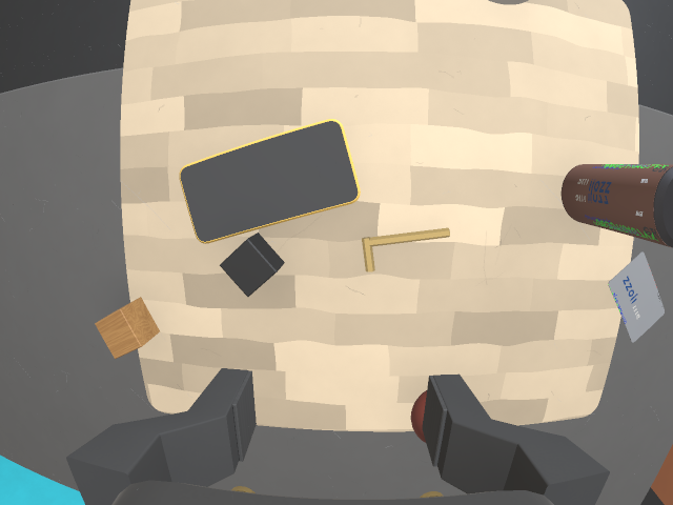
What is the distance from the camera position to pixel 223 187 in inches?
12.41

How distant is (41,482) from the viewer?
519 mm

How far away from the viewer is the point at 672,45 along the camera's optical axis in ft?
2.787

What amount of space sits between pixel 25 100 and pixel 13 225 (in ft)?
0.468

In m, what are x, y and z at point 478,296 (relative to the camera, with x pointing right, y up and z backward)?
(0.125, -0.038, -0.329)

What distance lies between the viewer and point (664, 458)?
35.9 centimetres

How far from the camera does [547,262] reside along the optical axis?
12.56 inches

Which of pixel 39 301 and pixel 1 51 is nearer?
pixel 39 301

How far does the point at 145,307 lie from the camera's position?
347mm

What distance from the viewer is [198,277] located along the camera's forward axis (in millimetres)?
341

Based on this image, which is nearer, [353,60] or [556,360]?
[353,60]

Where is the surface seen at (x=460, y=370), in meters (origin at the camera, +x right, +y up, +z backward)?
(0.115, -0.111, -0.344)

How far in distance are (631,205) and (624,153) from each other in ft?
0.451

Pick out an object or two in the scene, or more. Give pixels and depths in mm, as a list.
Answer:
- phone [270, 181]: 312 mm
- can [637, 200]: 195 mm
- card [636, 297]: 318 mm
- block [251, 264]: 300 mm
- hex key [395, 240]: 317 mm

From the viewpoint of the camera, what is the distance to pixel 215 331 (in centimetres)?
35.0

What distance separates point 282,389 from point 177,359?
0.109 m

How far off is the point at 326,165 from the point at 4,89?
152.2cm

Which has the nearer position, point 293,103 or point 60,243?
point 293,103
